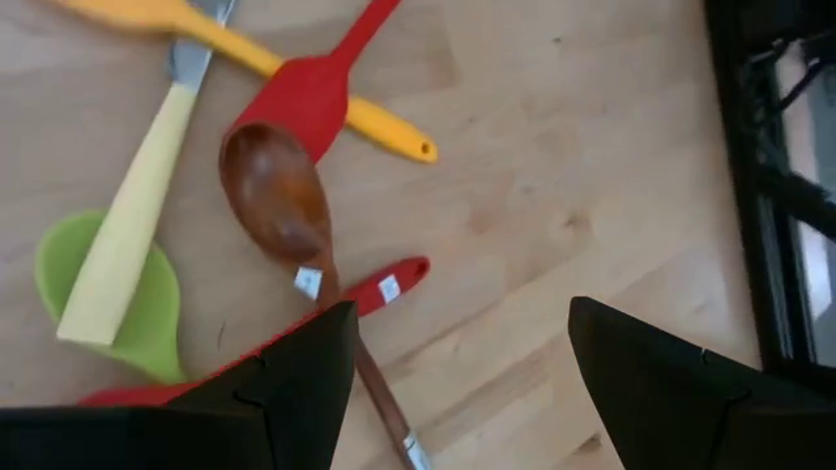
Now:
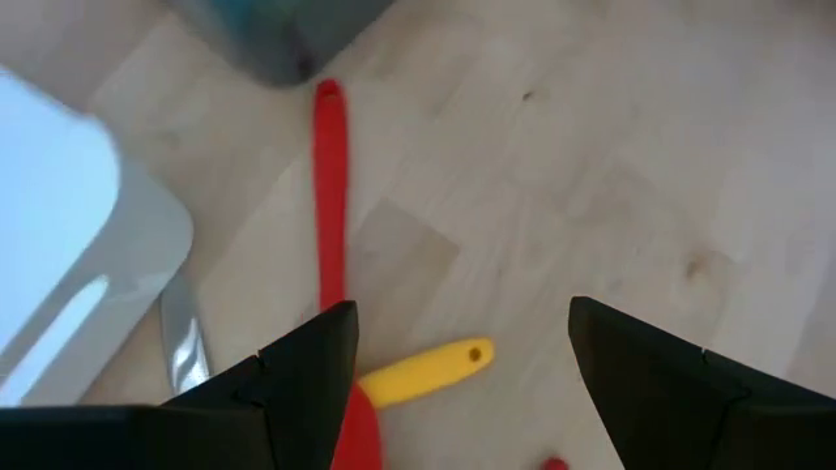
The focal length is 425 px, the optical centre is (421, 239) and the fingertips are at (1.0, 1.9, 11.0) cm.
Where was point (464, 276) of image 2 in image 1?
[448, 100]
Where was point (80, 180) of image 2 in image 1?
out of view
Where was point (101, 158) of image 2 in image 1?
out of view
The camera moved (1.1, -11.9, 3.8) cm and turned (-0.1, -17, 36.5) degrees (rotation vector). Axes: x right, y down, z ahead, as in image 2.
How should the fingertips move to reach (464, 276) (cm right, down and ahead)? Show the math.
Same point in image 1: (448, 100)
Lens distortion: small
Without the rotation = (448, 100) rotated by (0.1, 17, -36.5) degrees = (478, 67)
Parallax in y = 67 − 276 = -209 px
Pixels from centre = 67 − 239 = -172 px
Depth = (focal length × move down − pixels from centre × move ahead) / parallax = (425 × (-11.9) − (-172) × 3.8) / (-209) = (-5057.5 − (-653.6)) / (-209) = -4403.9 / (-209) = 21.1 cm
Right of the camera = (x − centre x) × depth / focal length = (464 − 421) × 21.1 / 425 = 2.1 cm
Down from the camera = (y − centre y) × depth / focal length = (276 − 239) × 21.1 / 425 = 1.8 cm
Offset = (right, down, depth) − fingertips = (2.1, 1.8, 21.1) − (1.0, 1.9, 11.0) = (1.1, -0.1, 10.1) cm
Between the fingers? no
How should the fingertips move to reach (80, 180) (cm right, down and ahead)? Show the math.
Same point in image 1: out of view, so can't triangulate
Estimated depth ≈ 11.9 cm
Right of the camera ≈ -9.7 cm
Down from the camera ≈ -1.7 cm
Offset = (right, down, depth) − fingertips = (-9.7, -1.7, 11.9) − (1.0, 1.9, 11.0) = (-10.7, -3.6, 0.9) cm
Between the fingers? no
